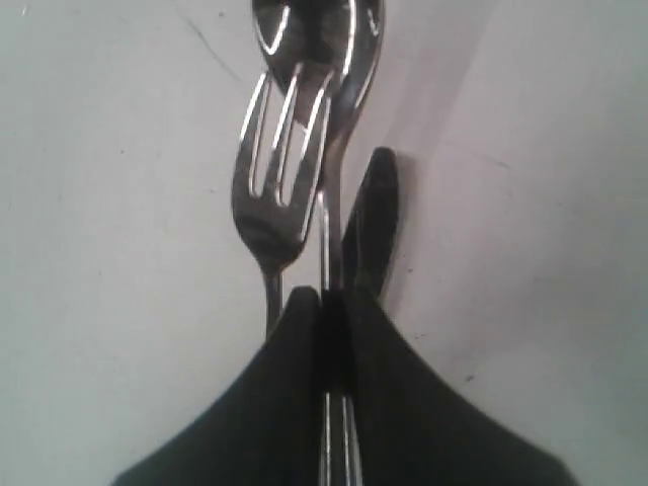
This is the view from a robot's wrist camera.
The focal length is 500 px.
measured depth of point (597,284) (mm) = 159
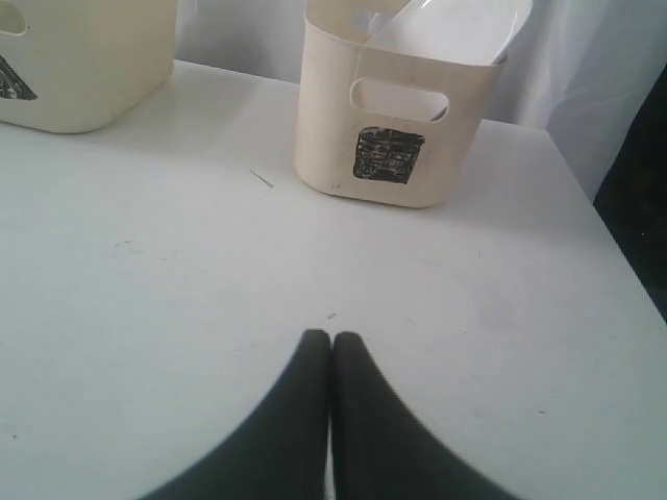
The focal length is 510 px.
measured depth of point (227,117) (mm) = 610
